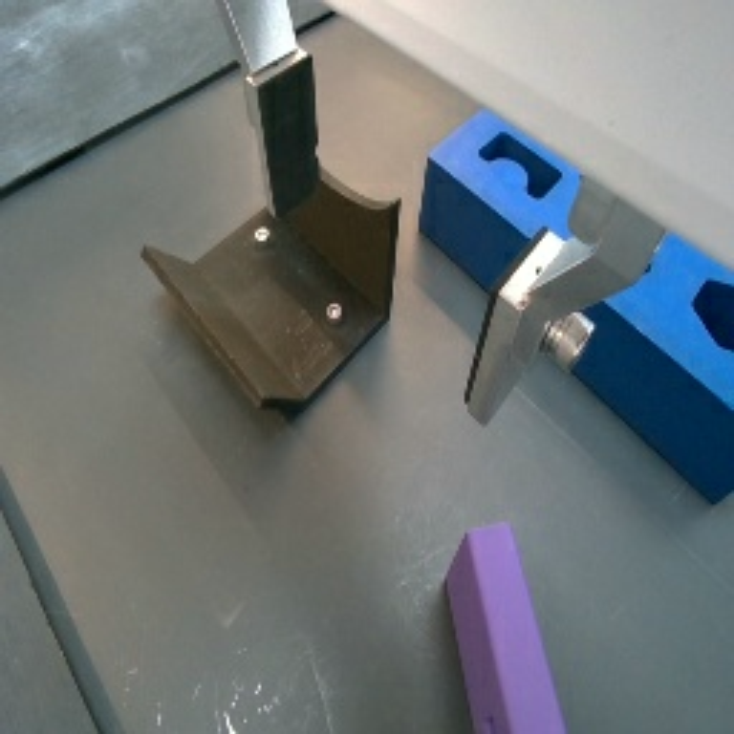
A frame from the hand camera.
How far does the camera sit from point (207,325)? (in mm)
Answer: 251 mm
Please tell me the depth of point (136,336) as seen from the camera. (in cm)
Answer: 29.2 cm
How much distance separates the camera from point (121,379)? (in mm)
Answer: 277 mm
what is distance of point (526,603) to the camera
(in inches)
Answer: 6.8 in
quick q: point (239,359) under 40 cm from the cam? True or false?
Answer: true
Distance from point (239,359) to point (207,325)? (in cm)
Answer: 2.6 cm
